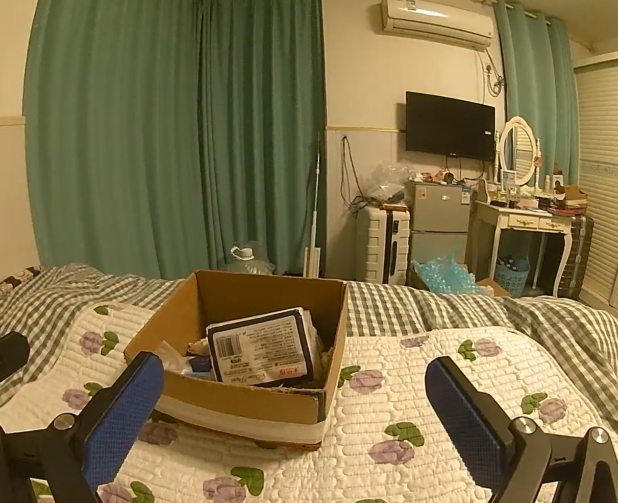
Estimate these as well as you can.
At which pixel can you see a quilted floral bedspread, and how far away, in m?

x=398, y=463, 0.3 metres

camera to pixel x=366, y=48 distance pls
In m, please. No need to be exact.

~1.9 metres.

Find a cardboard box and give the pixel.

x=245, y=397

